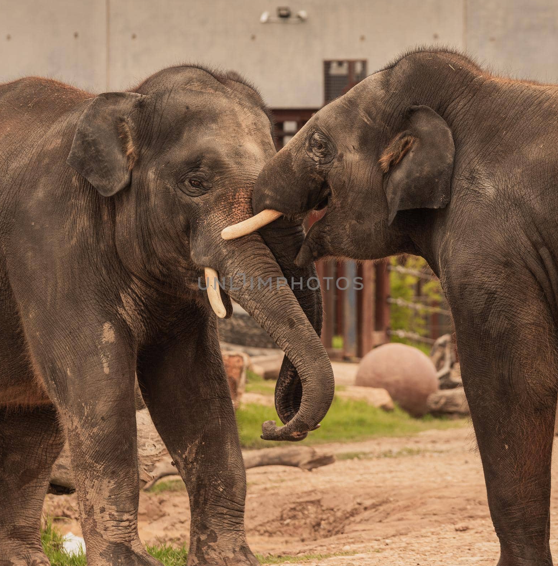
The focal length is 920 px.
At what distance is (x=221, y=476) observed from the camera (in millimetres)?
4494

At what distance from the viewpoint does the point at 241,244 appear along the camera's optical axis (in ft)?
13.4

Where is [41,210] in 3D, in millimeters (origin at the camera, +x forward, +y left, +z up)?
(4226, 1096, 336)

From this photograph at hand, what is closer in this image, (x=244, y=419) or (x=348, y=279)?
(x=244, y=419)

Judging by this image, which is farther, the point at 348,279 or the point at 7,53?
the point at 7,53

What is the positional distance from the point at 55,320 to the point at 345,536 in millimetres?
2776

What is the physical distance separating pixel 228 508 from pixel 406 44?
624 inches

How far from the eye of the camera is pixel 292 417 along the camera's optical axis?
4.21 m

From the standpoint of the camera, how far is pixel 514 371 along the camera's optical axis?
3.64m

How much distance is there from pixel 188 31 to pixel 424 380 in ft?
33.9

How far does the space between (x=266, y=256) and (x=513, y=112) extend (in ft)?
4.04

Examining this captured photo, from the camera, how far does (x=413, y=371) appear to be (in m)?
12.6

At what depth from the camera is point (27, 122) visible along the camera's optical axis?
4562mm

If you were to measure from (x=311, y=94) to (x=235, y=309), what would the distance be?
5308 mm

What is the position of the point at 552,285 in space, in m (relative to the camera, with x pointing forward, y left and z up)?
(3.70, -1.10, -0.01)

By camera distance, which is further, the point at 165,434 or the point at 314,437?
the point at 314,437

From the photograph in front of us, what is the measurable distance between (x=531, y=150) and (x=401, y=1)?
16.4 m

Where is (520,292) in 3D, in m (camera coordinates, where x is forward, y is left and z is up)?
(3.63, -0.96, -0.04)

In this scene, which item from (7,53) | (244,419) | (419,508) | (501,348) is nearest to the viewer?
(501,348)

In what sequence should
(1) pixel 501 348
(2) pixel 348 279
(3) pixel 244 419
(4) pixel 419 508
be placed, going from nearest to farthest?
(1) pixel 501 348 < (4) pixel 419 508 < (3) pixel 244 419 < (2) pixel 348 279

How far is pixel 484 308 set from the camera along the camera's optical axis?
3.65 metres

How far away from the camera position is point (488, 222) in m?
3.70

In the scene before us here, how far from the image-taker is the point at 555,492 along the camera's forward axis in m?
6.90
